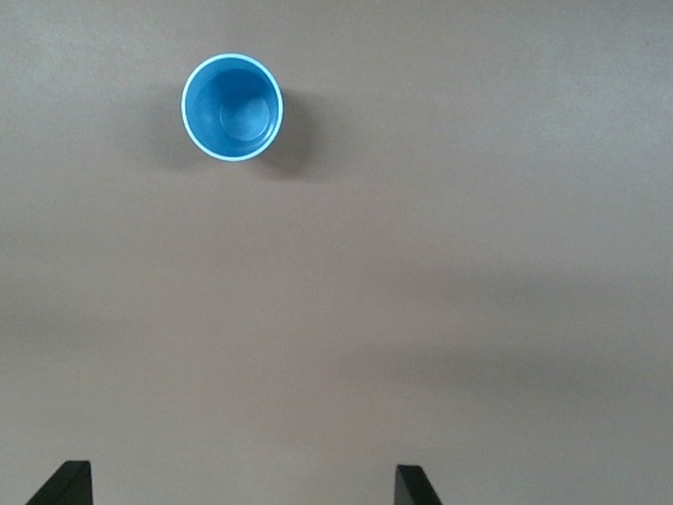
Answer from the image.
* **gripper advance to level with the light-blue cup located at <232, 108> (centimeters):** 35.1
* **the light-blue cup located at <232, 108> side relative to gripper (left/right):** left
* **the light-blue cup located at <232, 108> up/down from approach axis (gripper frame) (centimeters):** up 19.1
